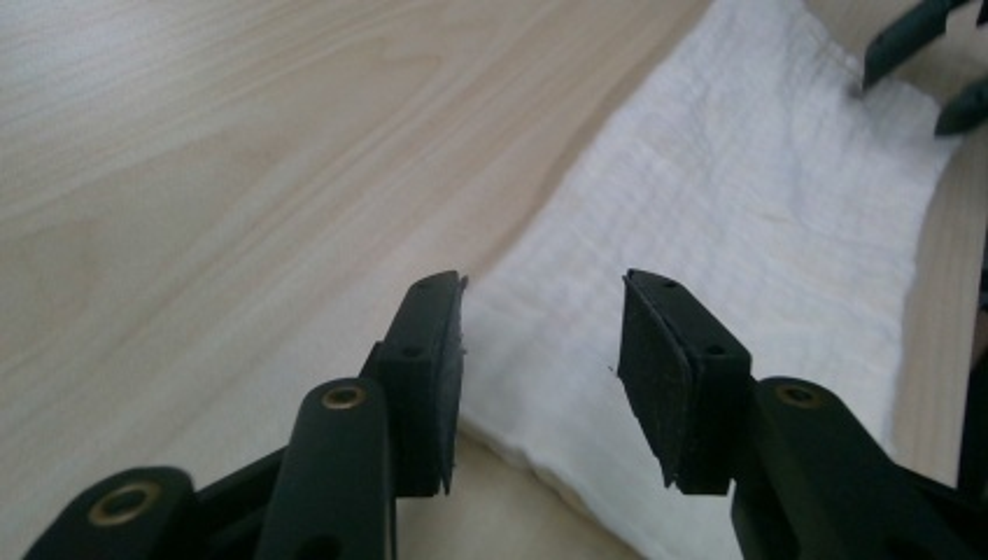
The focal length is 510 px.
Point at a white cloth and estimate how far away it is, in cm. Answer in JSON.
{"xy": [746, 187], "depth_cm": 21.4}
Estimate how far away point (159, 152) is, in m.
0.15
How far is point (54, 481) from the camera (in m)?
0.11
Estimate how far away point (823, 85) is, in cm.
27.1
